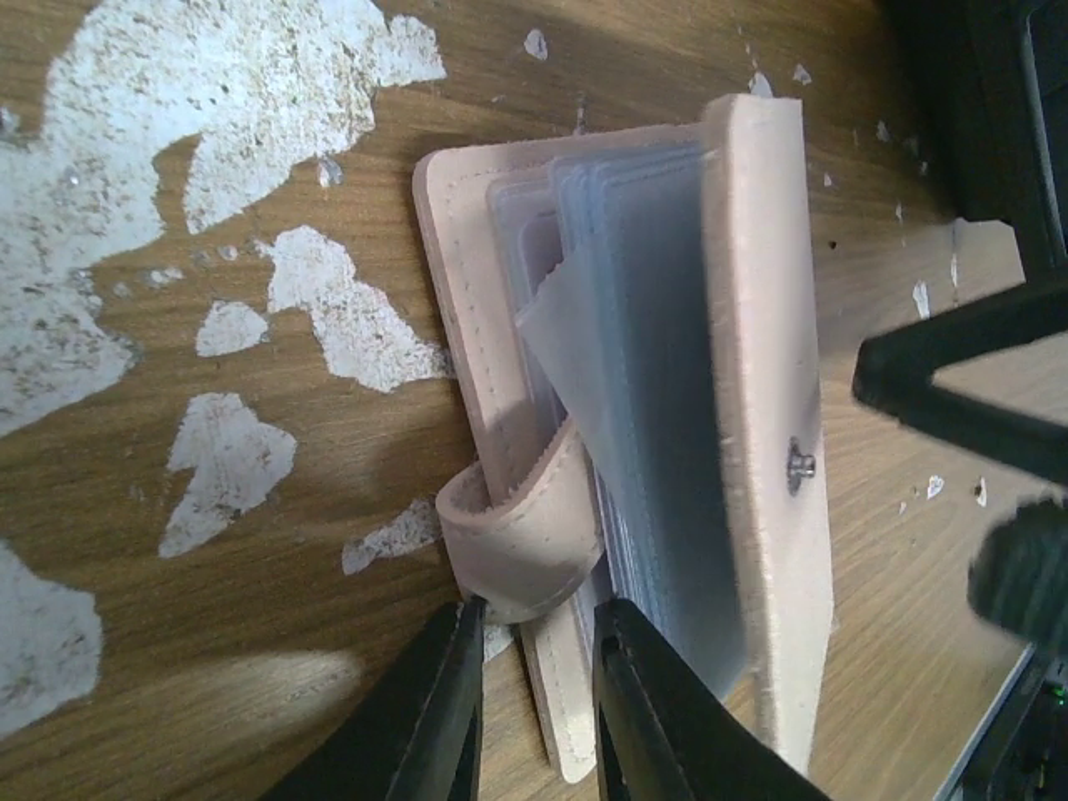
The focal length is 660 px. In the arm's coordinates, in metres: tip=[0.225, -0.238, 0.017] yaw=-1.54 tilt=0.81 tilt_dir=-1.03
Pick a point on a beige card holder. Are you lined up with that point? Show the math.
Beige card holder: pixel (518, 513)
Going straight down, the gripper lands at: (515, 632)
Error right in the image: about -0.012 m
Error up in the image: about 0.023 m
Image right, in the arm's axes = (cos(yaw), sin(yaw)) = (cos(-1.54), sin(-1.54)) = (0.031, -1.000)
Image up, in the arm's axes = (-sin(yaw), cos(yaw)) = (1.000, 0.031)
Move = error right * image right + error up * image up = -0.012 * (0.031, -1.000) + 0.023 * (1.000, 0.031) = (0.023, 0.013) m
Target = tip + move = (0.225, -0.238) + (0.023, 0.013) = (0.248, -0.225) m
Length of the move = sqrt(0.023^2 + 0.013^2) = 0.026 m
Lined up (within 0.02 m)? 0.026 >= 0.02, so no
